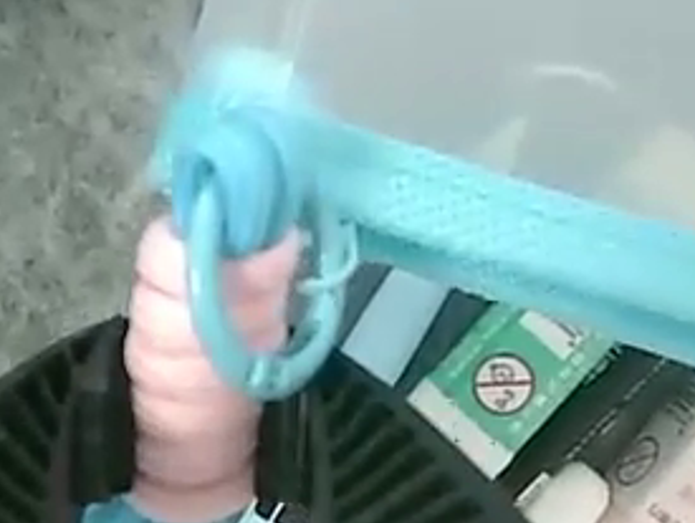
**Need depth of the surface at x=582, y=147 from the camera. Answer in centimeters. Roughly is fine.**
Roughly 19 cm

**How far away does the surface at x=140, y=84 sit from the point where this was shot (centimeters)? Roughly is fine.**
Roughly 19 cm

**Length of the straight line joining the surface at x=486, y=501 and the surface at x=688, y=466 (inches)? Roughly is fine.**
Roughly 4 in

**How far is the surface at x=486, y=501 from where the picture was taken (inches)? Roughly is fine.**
Roughly 4 in

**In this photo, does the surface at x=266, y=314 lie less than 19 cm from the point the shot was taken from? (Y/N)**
Y

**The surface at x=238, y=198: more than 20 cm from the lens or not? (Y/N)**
N

